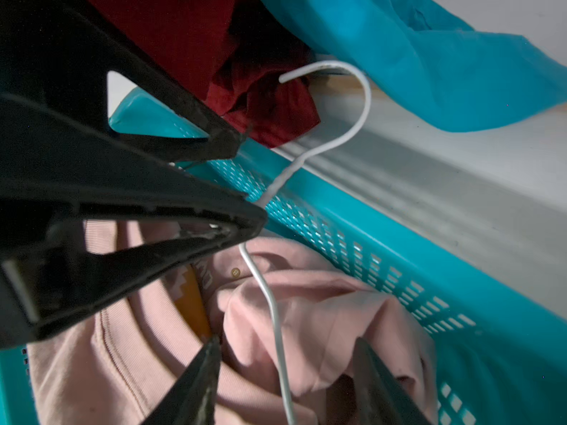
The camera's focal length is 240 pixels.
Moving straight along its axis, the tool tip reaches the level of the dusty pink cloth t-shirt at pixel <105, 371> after 2.9 cm.
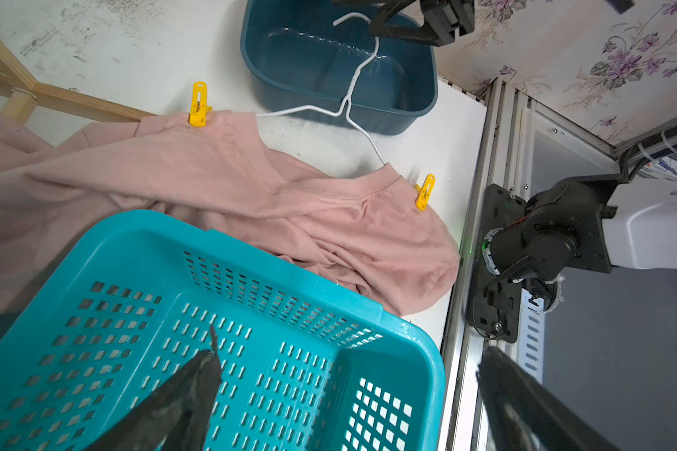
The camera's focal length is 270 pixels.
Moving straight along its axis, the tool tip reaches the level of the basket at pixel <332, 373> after 11.2 cm.
